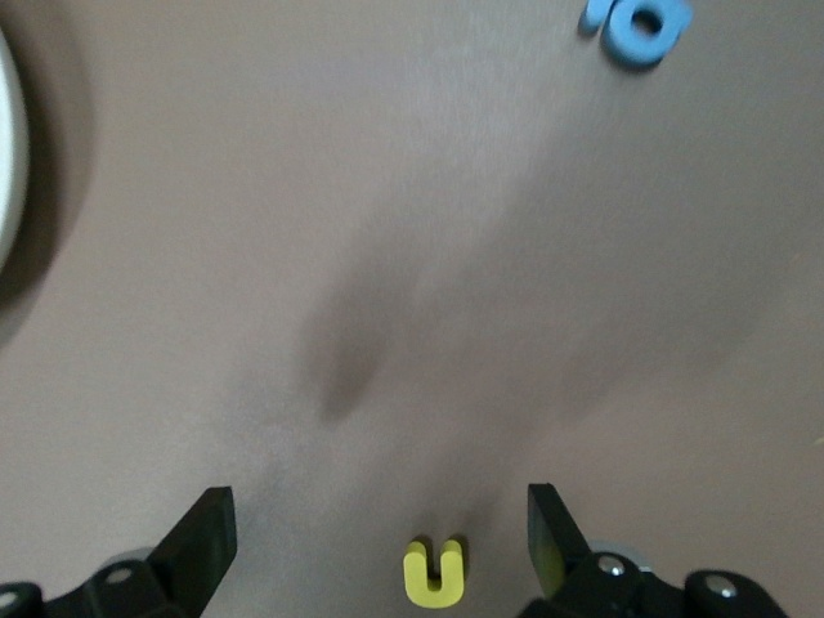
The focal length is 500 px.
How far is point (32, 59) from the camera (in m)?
0.188
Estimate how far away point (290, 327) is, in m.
0.194
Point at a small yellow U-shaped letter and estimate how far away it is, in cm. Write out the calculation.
Pixel: (428, 592)
Opposite edges: (405, 575), (464, 573)
Apparent size = √((464 - 405)² + (575 - 573)²) = 59 px
Physical size ≈ 2.3 cm
Depth = focal length × physical size / apparent size = 500 × 2.3 / 59 = 19.5 cm
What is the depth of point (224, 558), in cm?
14.0
